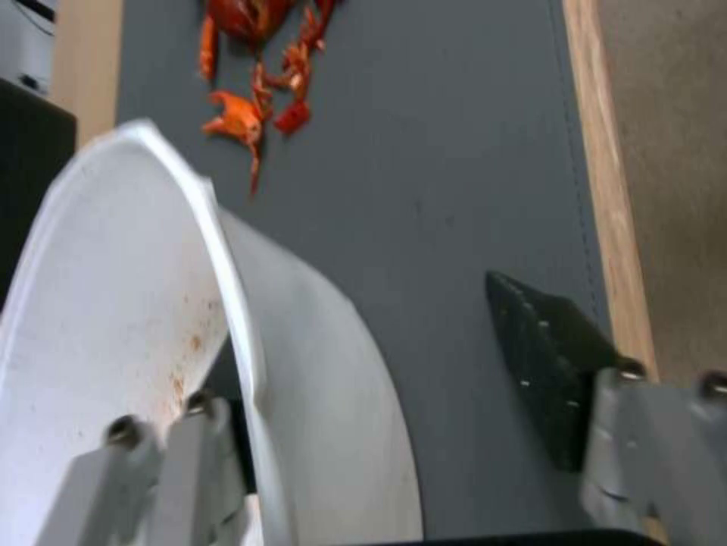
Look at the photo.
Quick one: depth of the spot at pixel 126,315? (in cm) 15.5
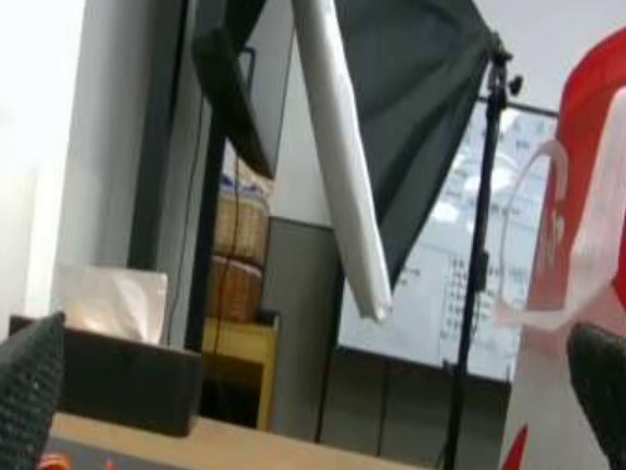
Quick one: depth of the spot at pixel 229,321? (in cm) 247.4
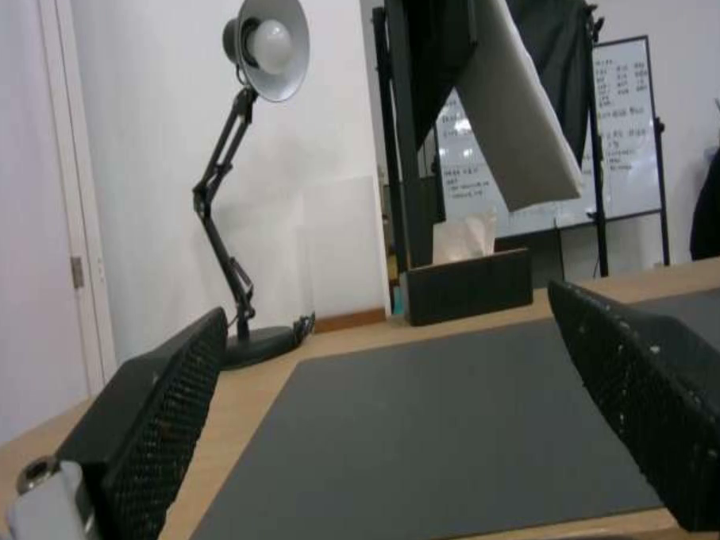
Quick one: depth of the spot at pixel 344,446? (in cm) 29.5
